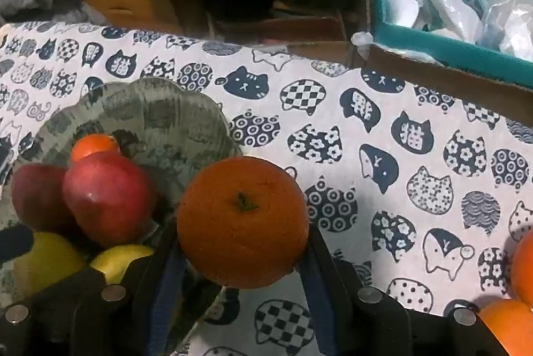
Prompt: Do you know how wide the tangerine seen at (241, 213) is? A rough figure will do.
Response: 4 centimetres.

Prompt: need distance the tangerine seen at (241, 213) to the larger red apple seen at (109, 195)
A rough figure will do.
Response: 14 centimetres.

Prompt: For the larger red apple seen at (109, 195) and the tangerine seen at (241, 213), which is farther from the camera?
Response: The larger red apple.

